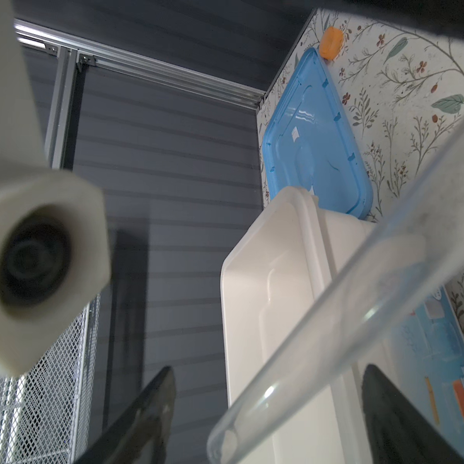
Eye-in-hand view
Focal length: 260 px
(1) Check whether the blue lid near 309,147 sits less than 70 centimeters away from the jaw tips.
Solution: yep
